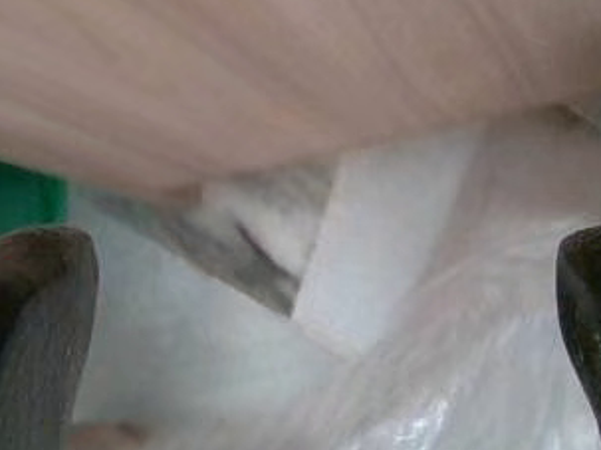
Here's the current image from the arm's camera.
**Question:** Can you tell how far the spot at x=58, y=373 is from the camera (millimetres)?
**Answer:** 85 millimetres

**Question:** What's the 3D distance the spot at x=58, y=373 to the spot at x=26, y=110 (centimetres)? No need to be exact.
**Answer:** 44 centimetres

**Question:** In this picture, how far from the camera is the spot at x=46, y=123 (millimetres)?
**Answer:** 522 millimetres

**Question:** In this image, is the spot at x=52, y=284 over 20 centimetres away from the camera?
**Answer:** no

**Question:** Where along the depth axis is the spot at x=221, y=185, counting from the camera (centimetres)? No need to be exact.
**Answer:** 84 centimetres

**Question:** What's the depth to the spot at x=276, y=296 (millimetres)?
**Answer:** 798 millimetres

